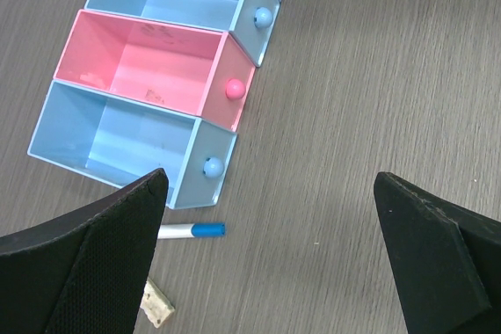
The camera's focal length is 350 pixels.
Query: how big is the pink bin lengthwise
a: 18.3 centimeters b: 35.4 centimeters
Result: a
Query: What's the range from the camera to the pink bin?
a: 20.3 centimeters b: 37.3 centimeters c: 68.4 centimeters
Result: b
